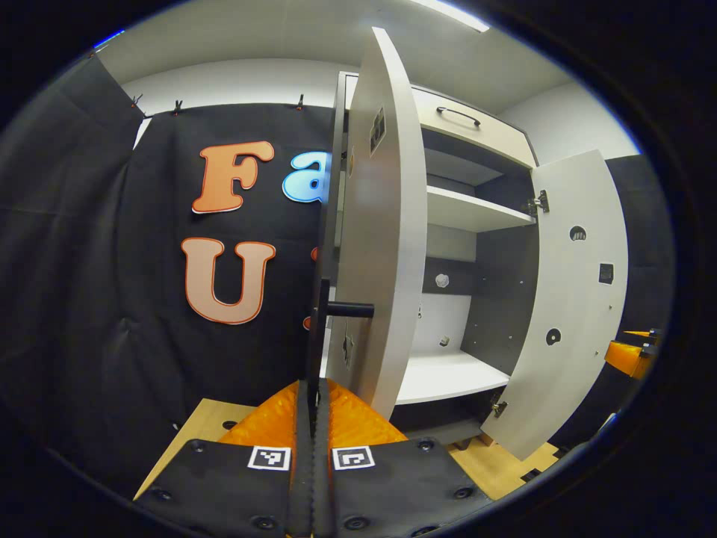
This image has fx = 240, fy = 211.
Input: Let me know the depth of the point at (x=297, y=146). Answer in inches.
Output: 29.5 in
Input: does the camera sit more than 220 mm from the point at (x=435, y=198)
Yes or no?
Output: yes
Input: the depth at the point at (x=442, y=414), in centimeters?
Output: 60.3 cm
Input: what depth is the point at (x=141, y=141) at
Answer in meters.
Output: 0.512 m
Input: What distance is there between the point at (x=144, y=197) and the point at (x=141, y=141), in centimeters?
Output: 31.0 cm
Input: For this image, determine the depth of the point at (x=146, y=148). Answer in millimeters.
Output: 532 mm
